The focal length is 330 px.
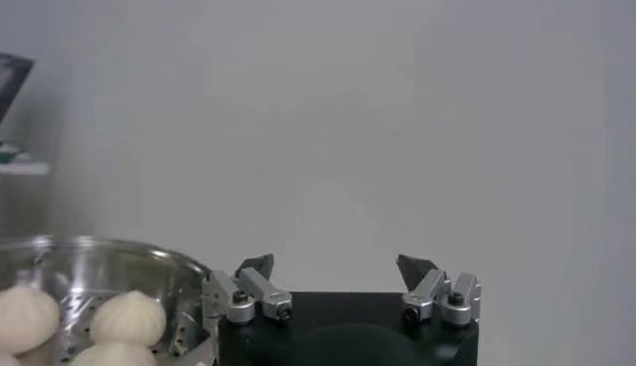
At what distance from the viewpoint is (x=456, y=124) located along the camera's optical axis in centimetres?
44.3

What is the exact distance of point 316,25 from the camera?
0.577 metres

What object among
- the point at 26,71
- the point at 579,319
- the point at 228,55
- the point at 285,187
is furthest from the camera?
the point at 26,71

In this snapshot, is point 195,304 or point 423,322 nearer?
point 423,322

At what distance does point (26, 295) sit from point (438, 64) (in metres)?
0.567

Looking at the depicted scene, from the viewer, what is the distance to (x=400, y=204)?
18.56 inches

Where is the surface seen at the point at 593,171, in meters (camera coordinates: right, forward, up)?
(0.300, 0.356, 0.014)

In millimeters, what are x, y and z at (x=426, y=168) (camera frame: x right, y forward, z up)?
(147, 456, 22)

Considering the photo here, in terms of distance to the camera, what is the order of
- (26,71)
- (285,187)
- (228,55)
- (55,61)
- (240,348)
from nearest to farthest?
(240,348), (285,187), (228,55), (26,71), (55,61)

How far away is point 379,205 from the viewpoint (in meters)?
0.488

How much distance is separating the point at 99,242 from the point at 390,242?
1.329 ft

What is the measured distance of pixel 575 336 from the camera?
355mm

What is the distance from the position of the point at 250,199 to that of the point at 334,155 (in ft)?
0.625

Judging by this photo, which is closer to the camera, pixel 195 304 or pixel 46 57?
pixel 195 304

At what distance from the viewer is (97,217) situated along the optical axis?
0.869 m

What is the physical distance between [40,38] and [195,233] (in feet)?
3.182

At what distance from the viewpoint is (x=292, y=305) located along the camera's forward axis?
155 mm

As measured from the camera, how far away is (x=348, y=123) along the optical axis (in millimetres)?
525

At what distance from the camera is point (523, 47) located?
16.32 inches

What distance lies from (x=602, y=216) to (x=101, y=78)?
1.116 meters

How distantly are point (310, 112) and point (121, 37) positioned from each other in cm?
65.2

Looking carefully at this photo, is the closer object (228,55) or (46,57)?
(228,55)

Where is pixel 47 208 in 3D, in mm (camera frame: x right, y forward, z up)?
(-859, 1009, -75)
